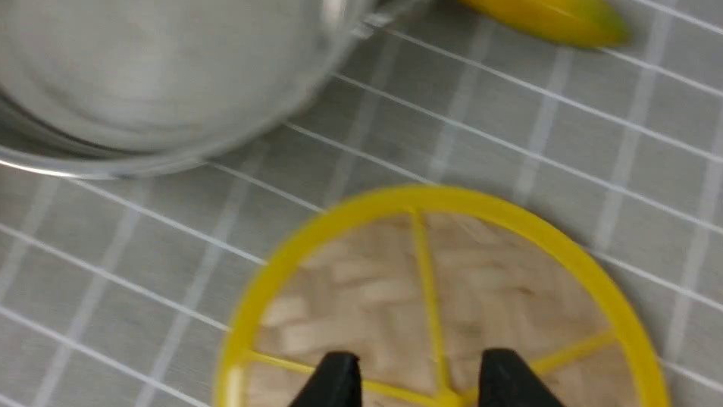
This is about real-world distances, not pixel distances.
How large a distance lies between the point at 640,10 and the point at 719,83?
0.064 m

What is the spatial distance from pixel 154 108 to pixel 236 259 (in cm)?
10.1

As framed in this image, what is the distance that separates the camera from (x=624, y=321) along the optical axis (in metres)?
0.336

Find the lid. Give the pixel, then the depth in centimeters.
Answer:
[384,294], 34.3 centimeters

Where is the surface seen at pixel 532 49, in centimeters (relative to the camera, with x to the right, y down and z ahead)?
(10.2, -9.2, 40.8)

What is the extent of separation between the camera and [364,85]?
407mm

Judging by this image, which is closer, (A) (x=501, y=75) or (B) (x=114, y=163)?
(B) (x=114, y=163)

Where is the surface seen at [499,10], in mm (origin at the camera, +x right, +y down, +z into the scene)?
(79, -110, 394)

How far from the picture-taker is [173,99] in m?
0.403

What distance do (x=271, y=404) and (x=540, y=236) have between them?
0.523 feet

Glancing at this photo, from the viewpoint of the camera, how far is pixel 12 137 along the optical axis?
0.360 meters

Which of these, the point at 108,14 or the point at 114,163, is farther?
the point at 108,14

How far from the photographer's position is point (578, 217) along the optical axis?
37.4cm

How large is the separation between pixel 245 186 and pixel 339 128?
63 mm

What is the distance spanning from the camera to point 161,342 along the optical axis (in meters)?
0.370

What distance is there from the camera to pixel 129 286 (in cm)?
38.2

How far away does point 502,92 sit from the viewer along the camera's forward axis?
0.401m
